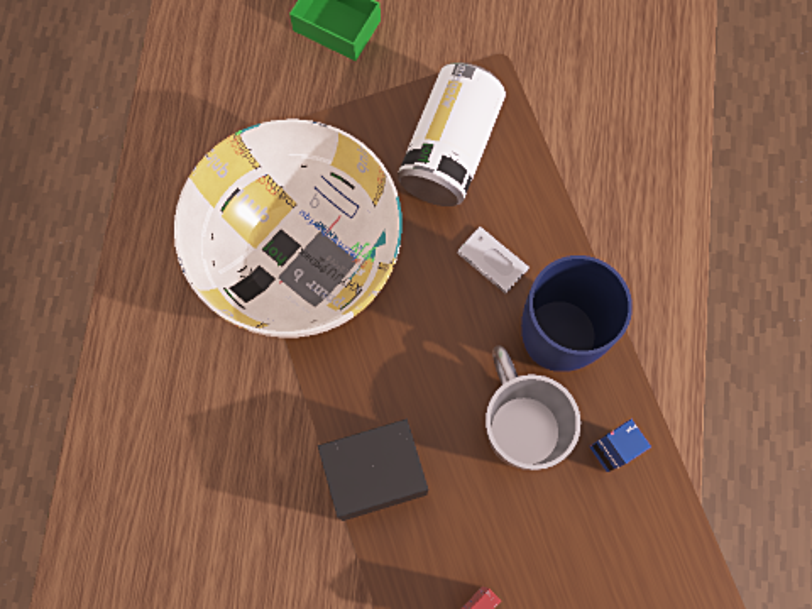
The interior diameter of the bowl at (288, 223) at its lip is 19.2 cm.
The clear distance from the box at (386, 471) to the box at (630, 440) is 15.2 cm.
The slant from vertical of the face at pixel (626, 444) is 89°.
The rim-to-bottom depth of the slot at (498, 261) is 0.3 cm.
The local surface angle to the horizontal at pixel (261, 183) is 45°.
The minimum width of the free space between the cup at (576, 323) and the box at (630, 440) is 5.7 cm.
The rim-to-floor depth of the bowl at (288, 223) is 7.7 cm.
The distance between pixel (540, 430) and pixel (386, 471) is 15.8 cm.
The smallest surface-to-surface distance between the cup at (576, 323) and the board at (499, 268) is 2.7 cm.
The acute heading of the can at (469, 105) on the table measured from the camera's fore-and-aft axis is 21°.
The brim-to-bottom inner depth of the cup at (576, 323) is 10.9 cm.
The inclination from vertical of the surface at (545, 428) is 90°.
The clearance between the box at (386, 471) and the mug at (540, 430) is 6.1 cm.
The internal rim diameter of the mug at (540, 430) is 7.2 cm.
